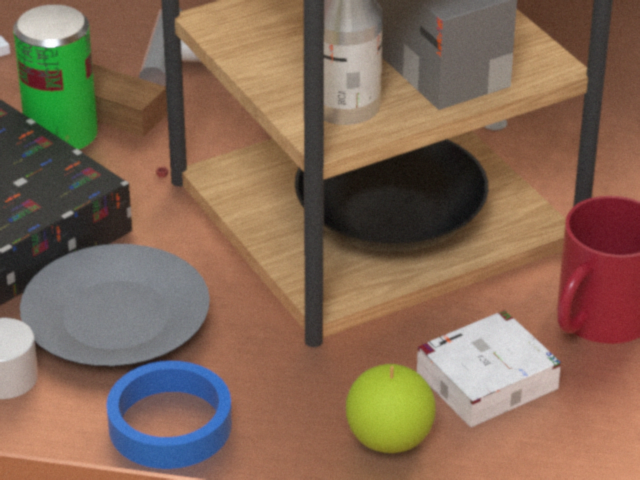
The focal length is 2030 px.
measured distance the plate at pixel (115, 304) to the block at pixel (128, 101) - 0.26 m
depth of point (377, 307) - 1.64 m
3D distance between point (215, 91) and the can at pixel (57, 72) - 0.19 m
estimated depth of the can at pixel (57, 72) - 1.77 m
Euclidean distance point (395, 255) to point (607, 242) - 0.18 m
